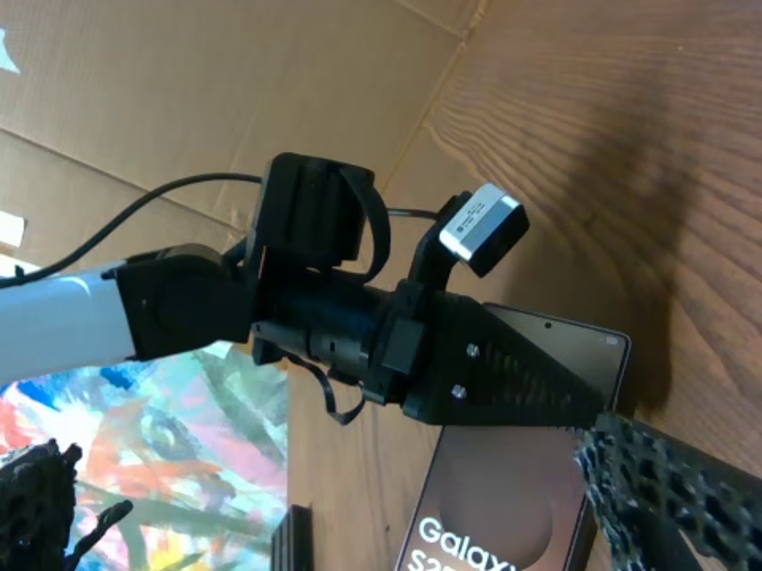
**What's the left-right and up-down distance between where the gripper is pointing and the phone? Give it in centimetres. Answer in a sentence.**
Move 10.0 centimeters right and 15.3 centimeters down to align with the phone.

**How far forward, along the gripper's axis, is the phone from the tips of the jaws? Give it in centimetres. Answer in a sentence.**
It's 12.1 centimeters.

